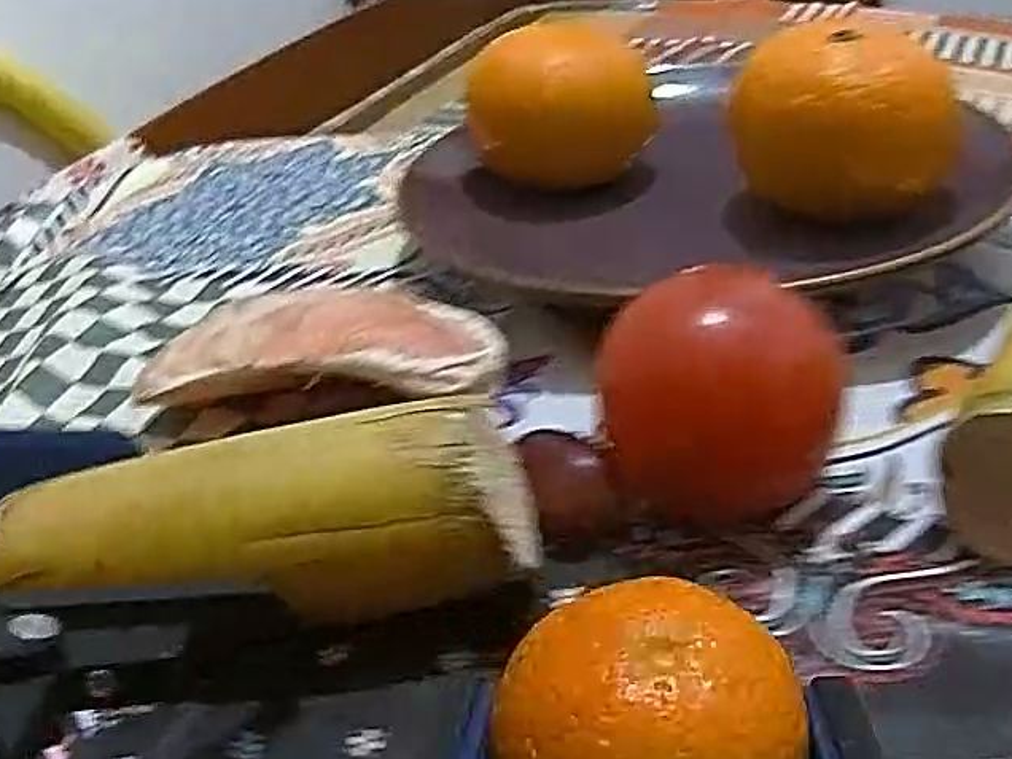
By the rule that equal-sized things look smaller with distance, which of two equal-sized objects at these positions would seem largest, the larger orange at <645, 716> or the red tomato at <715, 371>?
the larger orange

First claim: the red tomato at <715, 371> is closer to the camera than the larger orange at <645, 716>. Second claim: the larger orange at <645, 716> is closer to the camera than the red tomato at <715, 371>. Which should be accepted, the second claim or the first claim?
the second claim

